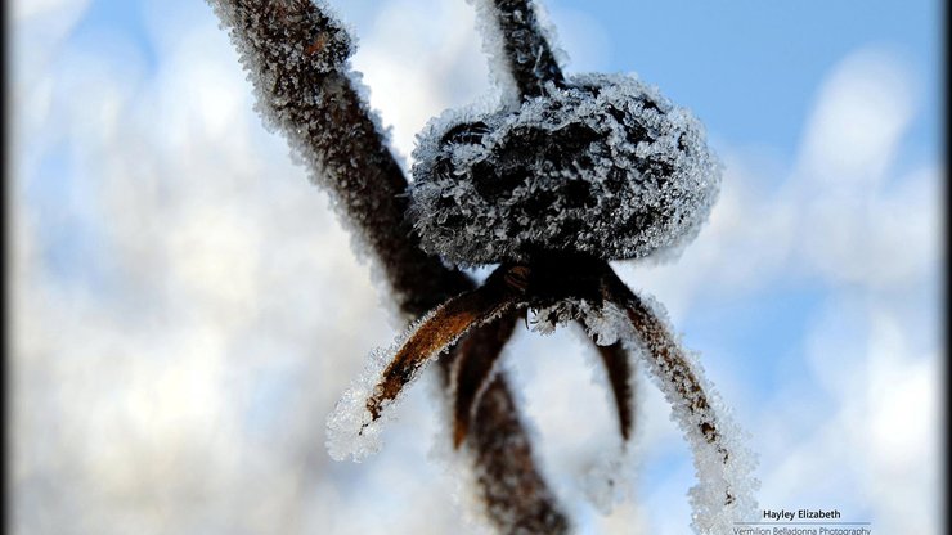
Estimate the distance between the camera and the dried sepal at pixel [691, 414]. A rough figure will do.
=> 7 centimeters
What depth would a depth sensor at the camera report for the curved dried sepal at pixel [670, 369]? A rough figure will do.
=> 7 centimeters
